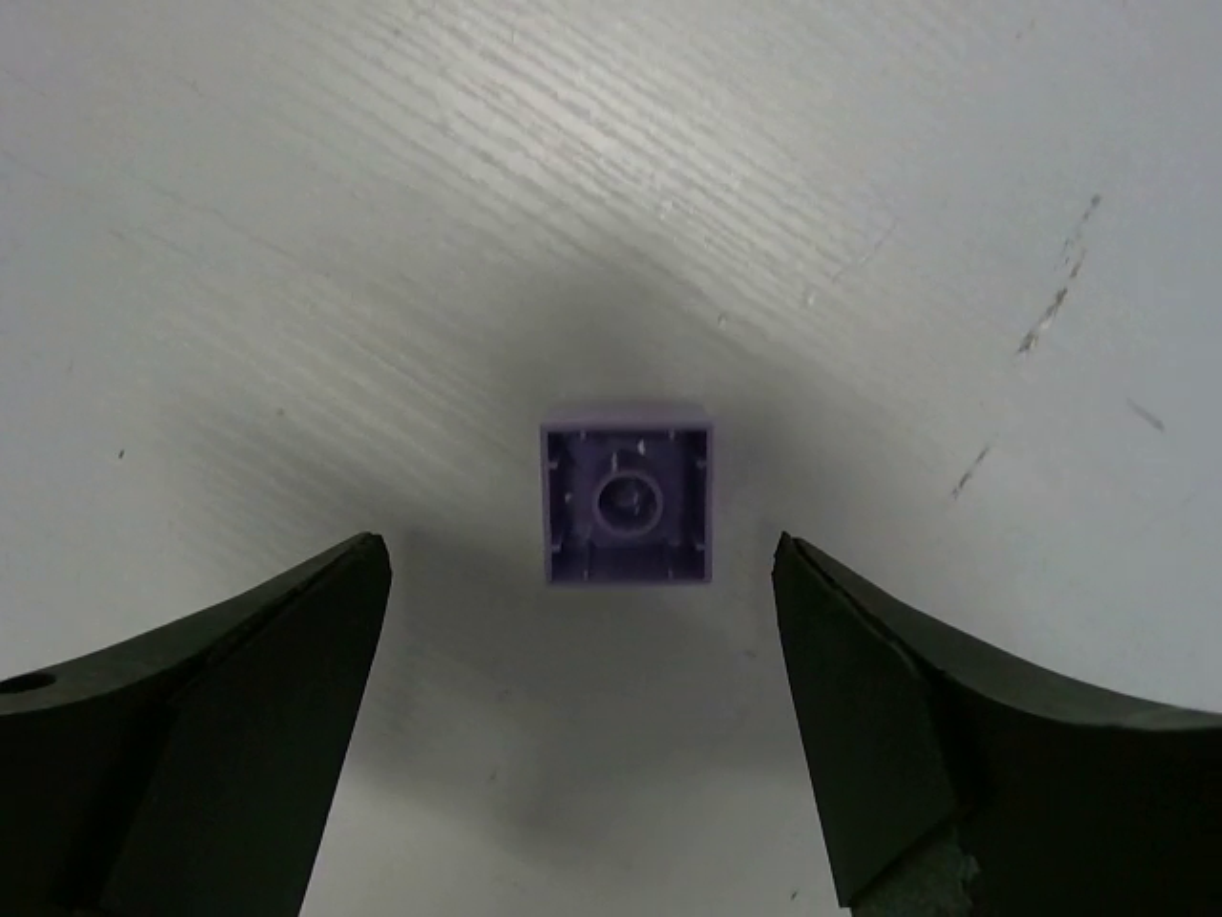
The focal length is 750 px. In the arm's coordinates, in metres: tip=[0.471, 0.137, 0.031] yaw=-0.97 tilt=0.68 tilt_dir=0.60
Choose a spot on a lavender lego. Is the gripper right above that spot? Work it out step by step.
Lavender lego: at (627, 503)
Spot straight below the gripper: (579, 552)
Error right in the picture ≈ 0.009 m
Error up in the picture ≈ 0.012 m
Picture right, in the arm's axes = (cos(yaw), sin(yaw)) = (cos(-0.97), sin(-0.97)) = (0.565, -0.825)
Picture up, in the arm's axes = (-sin(yaw), cos(yaw)) = (0.825, 0.565)
Move = error right × picture right + error up × picture up = 0.009 × (0.565, -0.825) + 0.012 × (0.825, 0.565) = (0.015, -0.001) m
Goal = tip + move = (0.471, 0.137) + (0.015, -0.001) = (0.486, 0.136) m
Distance to move = √(0.015² + (-0.001)²) = 0.015 m
Lined up (within 0.02 m)? 0.015 < 0.02, so yes
